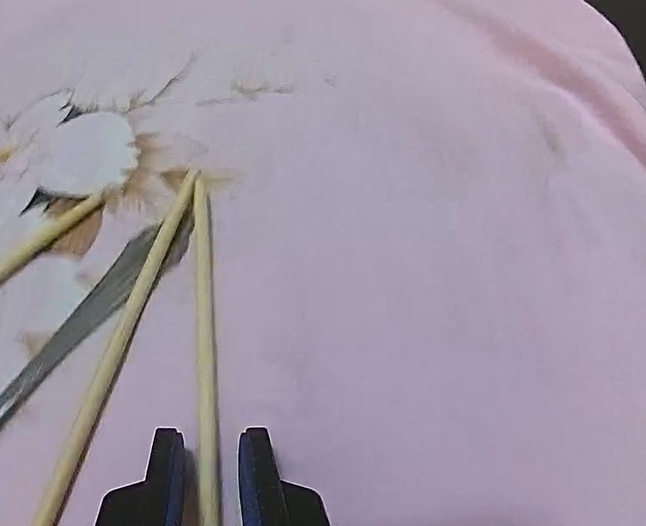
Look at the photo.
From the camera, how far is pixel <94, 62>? around 23.8 cm
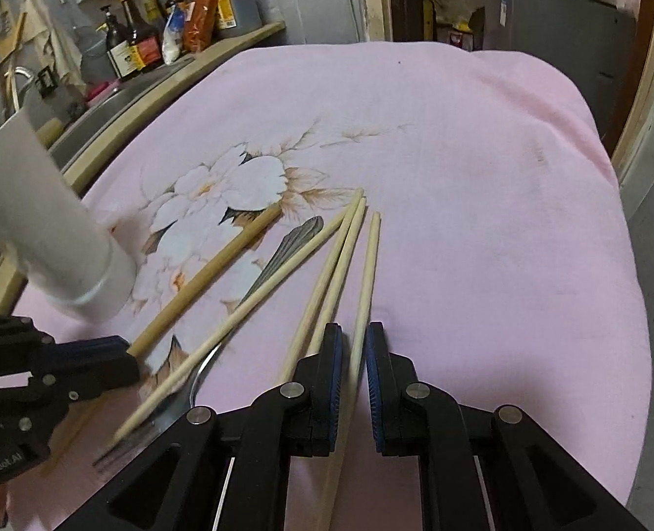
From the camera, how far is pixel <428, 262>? around 13.8 cm
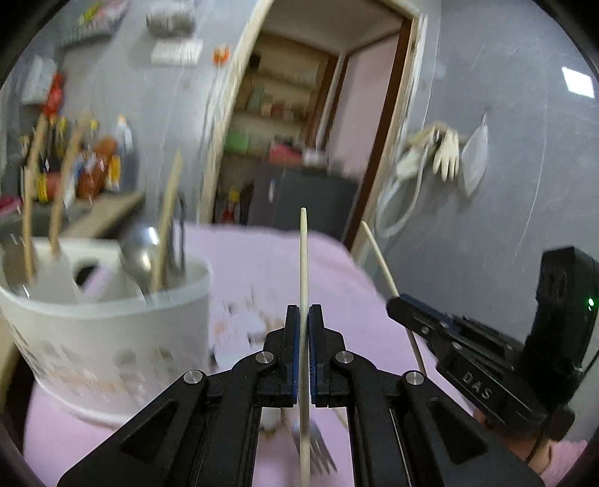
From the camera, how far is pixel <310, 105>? around 185.1 cm
